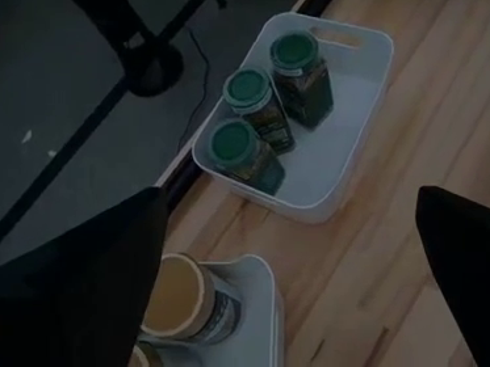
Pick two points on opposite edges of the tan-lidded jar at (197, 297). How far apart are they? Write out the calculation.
Real span ≈ 5.0 cm
Edge pixels: (185, 339), (206, 269)
Span in pixels = √((206 - 185)² + (339 - 269)²) = 73 px
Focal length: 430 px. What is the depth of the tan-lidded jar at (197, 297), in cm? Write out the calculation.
Distance = focal length × real span / span in pixels = 430 × 5.0 / 73 = 29.5 cm
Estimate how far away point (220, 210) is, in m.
0.453
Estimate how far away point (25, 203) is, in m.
1.567
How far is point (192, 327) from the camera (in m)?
0.296
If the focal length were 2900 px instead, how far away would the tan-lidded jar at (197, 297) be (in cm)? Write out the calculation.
Distance = focal length × real span / span in pixels = 2900 × 5.0 / 73 = 198.6 cm
